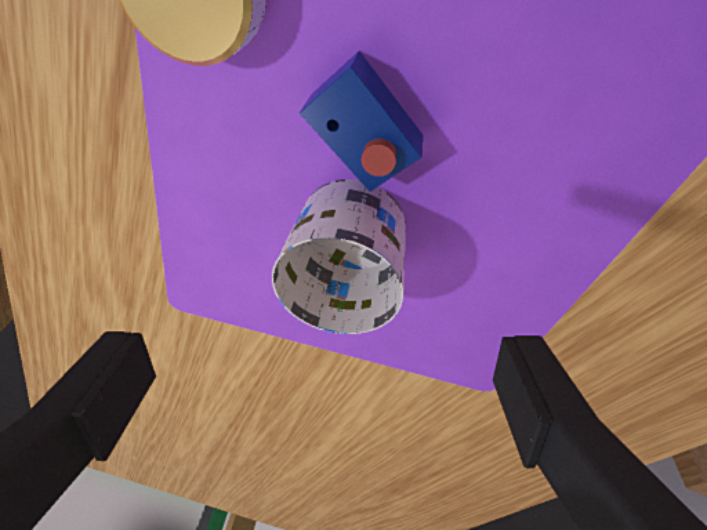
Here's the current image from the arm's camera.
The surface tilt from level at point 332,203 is 88 degrees.
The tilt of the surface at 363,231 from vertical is 2 degrees.
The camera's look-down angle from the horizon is 48 degrees.
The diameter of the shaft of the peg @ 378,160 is 0.023 metres.
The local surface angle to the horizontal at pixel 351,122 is 0 degrees.
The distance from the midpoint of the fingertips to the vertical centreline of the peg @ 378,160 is 0.044 metres.
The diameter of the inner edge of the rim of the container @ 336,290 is 0.097 metres.
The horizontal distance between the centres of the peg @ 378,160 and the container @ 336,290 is 0.092 metres.
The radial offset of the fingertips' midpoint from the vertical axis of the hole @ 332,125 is 0.044 metres.
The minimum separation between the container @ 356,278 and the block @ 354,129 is 0.012 metres.
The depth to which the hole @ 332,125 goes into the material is 0.013 metres.
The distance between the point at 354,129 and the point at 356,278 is 0.152 metres.
